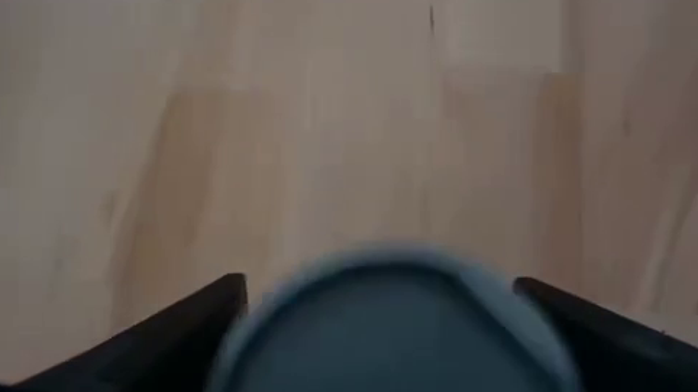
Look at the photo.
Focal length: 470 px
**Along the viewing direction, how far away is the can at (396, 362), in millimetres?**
80 mm

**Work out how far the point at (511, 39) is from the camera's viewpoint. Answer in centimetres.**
17.3 cm

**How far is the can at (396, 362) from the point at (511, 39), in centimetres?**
13.6 cm

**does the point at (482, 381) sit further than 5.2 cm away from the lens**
yes

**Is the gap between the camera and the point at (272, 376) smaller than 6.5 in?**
yes

